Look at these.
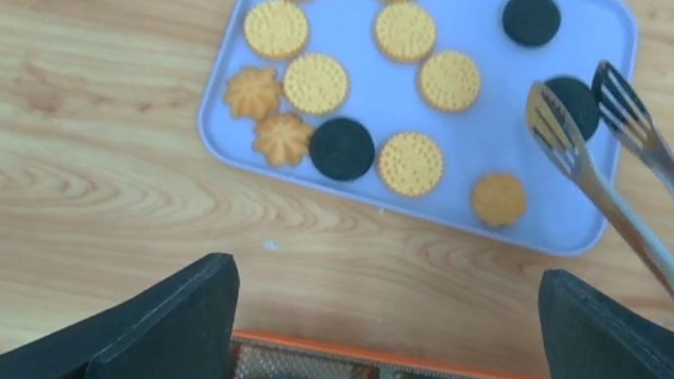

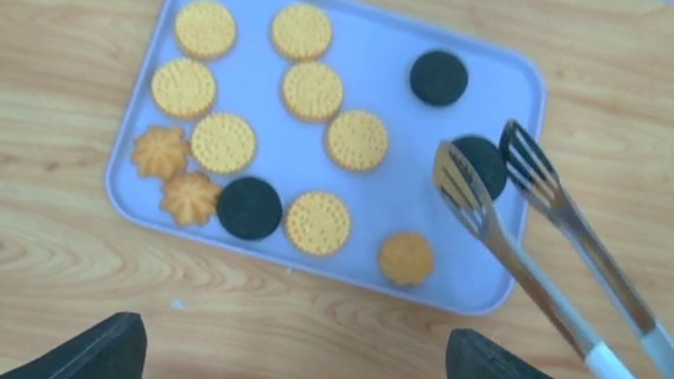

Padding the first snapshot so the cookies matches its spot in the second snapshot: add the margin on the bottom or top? top
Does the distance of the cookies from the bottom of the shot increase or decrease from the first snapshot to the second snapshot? decrease
